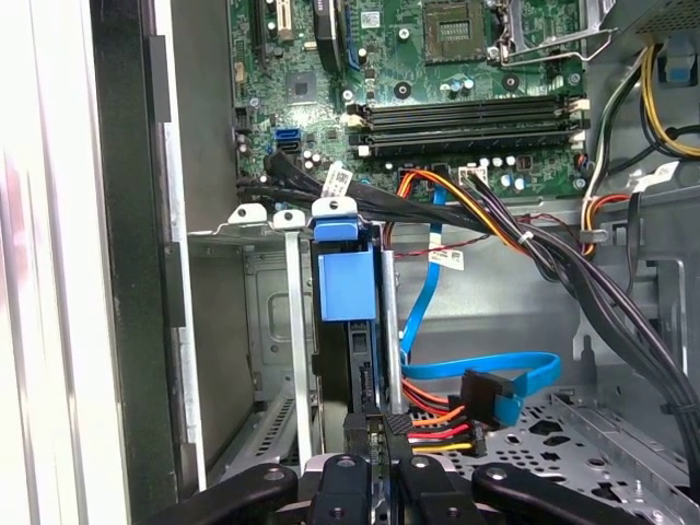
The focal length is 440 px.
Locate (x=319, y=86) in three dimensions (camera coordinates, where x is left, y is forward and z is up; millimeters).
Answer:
(19, 307, 128)

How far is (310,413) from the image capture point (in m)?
0.176

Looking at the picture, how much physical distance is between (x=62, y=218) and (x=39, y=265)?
0.138ft

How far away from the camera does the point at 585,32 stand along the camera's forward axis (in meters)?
0.278

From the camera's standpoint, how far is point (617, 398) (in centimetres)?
28.5

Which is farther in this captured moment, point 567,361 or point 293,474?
point 567,361

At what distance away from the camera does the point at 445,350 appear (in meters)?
0.327

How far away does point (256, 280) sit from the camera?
0.326 m

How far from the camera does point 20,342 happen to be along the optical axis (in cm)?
34.3

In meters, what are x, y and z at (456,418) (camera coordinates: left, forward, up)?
(-0.045, 0.179, -0.062)

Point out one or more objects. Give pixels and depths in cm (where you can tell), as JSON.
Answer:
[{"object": "drive cage", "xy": [257, 329], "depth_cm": 32.7}, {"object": "flat blue data cable", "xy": [481, 366]}, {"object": "disk", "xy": [366, 329], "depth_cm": 17.4}]

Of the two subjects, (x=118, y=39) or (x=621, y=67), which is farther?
(x=621, y=67)

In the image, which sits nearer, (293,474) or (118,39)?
(293,474)

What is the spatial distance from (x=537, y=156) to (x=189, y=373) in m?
0.263

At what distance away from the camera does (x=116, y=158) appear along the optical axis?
155 millimetres

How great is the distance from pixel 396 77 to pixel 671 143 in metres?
0.179

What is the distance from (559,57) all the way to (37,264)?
41.4 centimetres

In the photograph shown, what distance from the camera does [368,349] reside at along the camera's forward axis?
17.5 cm
